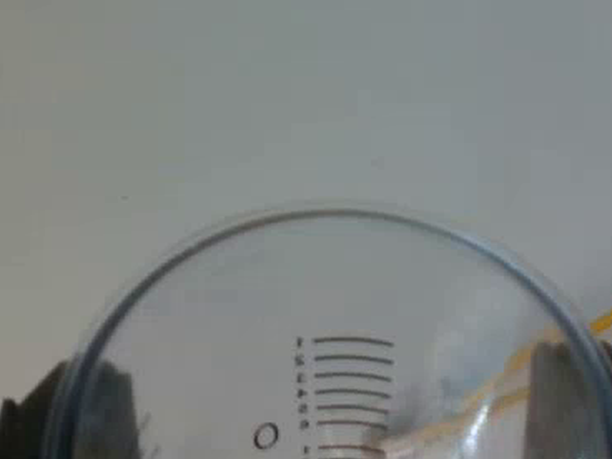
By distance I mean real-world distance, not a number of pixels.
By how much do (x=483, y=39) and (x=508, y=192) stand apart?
14.5cm

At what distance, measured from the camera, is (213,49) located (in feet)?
2.972

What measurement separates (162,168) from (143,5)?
145mm

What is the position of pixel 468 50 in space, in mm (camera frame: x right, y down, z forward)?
(151, -167, 939)

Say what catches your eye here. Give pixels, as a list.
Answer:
- measuring glass [258,318]

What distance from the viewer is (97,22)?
0.874m

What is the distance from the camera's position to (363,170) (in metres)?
0.942

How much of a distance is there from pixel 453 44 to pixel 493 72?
4.6cm

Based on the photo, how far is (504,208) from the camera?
948 mm

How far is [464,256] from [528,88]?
0.170 meters

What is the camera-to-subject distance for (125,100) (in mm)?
896

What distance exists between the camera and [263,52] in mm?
916

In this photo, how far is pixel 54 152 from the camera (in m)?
0.889

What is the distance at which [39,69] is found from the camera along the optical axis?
34.23 inches

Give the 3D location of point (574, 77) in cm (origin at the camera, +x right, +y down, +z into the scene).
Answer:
(25.0, -14.2, 93.9)
